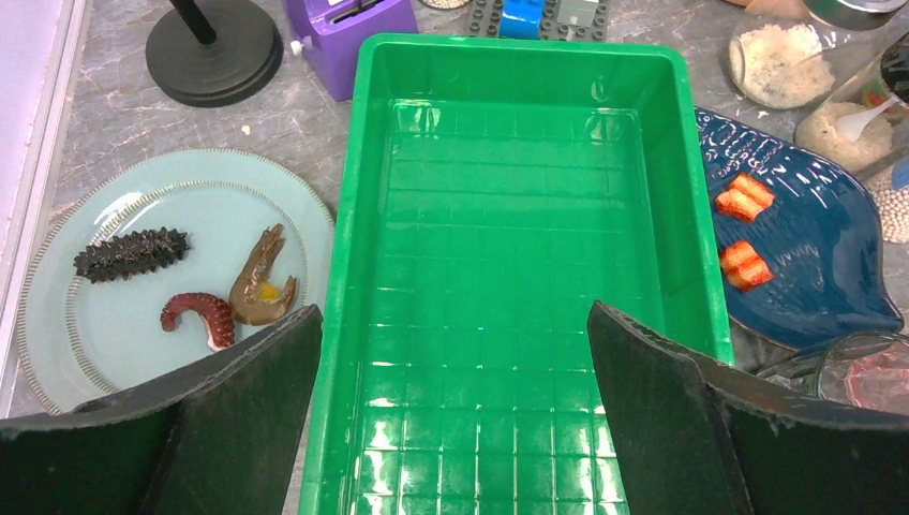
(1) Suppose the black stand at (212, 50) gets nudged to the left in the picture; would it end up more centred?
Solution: no
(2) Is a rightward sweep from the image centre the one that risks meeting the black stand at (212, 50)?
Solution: no
